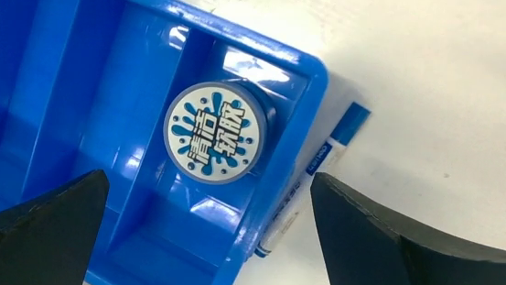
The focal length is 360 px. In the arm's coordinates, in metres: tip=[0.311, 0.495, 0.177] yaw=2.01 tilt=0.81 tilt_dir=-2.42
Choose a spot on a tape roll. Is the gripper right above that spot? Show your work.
Tape roll: pixel (213, 134)
Going straight down, the gripper lands at: (244, 155)
Error right in the image ≈ -0.020 m
Error up in the image ≈ 0.012 m
Image right, in the arm's axes = (cos(yaw), sin(yaw)) = (cos(2.01), sin(2.01)) = (-0.425, 0.905)
Image up, in the arm's axes = (-sin(yaw), cos(yaw)) = (-0.905, -0.425)
Move = error right × image right + error up × image up = -0.020 × (-0.425, 0.905) + 0.012 × (-0.905, -0.425) = (-0.002, -0.023) m
New position = tip + move = (0.311, 0.495) + (-0.002, -0.023) = (0.309, 0.472) m
Distance to move = √((-0.002)² + (-0.023)²) = 0.023 m
Lined up (within 0.02 m)? 0.023 ≥ 0.02, so no
